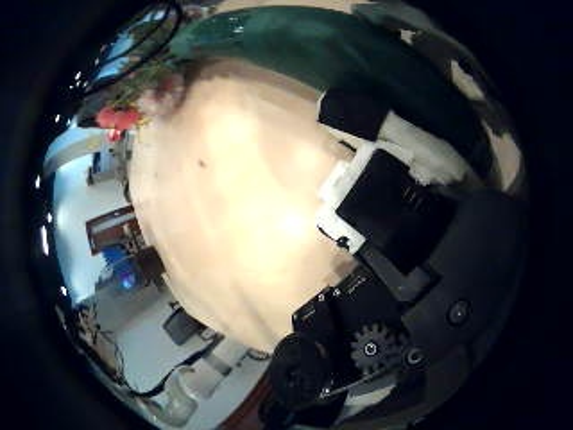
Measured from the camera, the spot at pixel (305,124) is 3.0 inches away.
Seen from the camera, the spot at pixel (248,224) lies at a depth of 4.7 inches.
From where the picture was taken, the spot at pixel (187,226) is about 6.9 inches away.
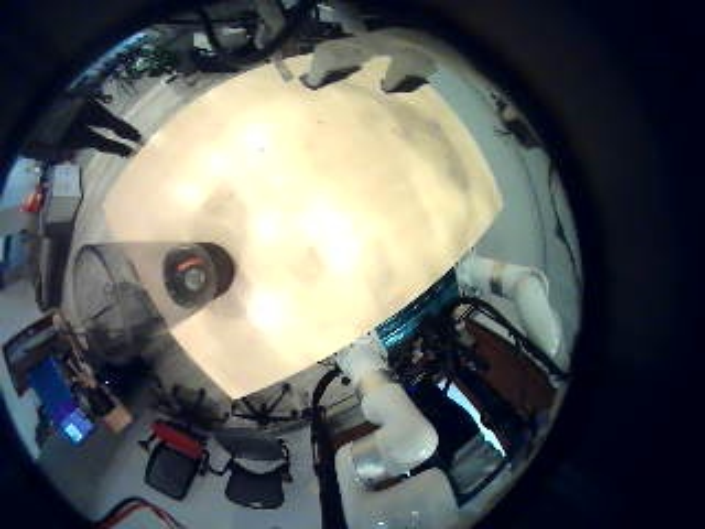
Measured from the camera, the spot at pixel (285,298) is 13.7 inches away.
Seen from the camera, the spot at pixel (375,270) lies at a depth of 12.9 inches.
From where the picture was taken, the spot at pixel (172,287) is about 6.3 inches away.
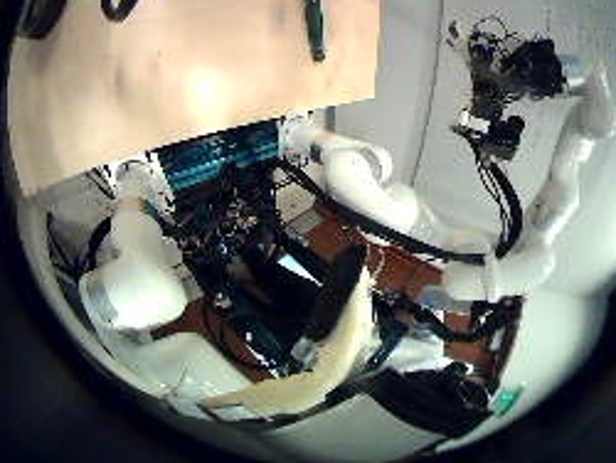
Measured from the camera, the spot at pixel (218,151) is 16.9 inches away.
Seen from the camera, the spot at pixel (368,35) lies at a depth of 14.5 inches.
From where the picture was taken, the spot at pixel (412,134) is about 37.2 inches away.
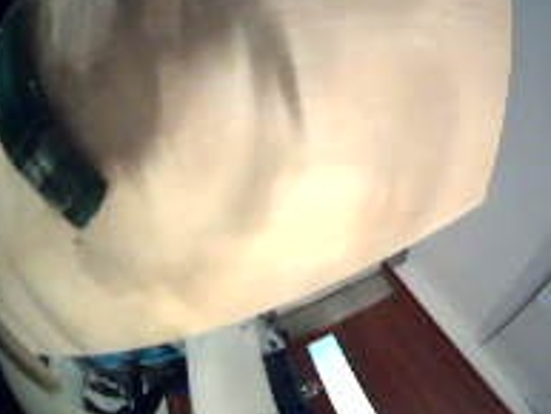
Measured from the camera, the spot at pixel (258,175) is 4.8 inches away.
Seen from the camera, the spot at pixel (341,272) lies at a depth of 7.4 inches.
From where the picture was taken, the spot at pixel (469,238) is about 25.8 inches away.
